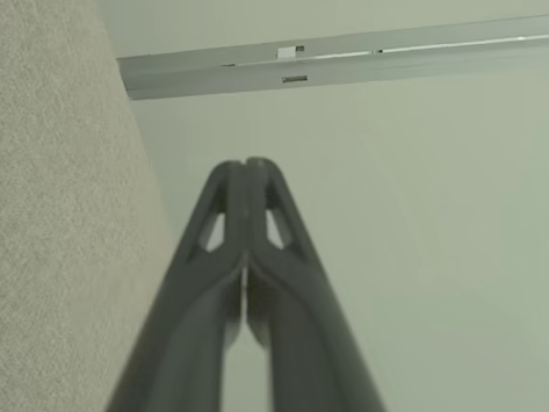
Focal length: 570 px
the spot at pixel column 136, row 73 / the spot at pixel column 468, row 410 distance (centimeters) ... 94.4
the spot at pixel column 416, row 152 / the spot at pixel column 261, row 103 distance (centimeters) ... 23.6
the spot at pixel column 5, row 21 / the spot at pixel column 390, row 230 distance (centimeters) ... 77.0
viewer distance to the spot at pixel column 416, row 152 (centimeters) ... 84.2
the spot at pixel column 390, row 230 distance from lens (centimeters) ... 94.0
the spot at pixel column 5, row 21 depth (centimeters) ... 24.6
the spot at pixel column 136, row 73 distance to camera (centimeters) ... 78.0
